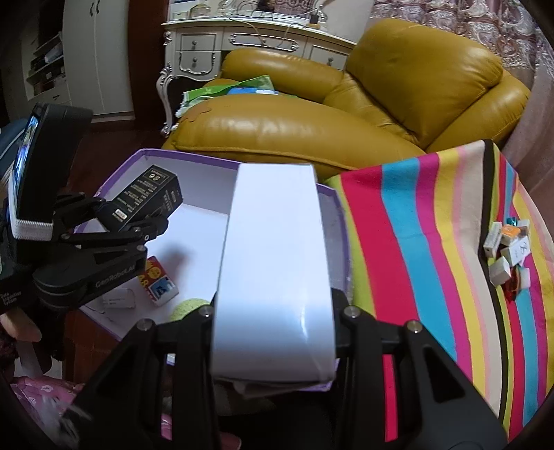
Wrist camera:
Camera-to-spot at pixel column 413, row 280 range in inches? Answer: 8.6 in
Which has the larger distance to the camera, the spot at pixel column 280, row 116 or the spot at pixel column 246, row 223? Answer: The spot at pixel column 280, row 116
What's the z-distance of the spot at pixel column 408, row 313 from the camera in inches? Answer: 7.5 in
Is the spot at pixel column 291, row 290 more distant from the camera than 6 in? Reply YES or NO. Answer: NO
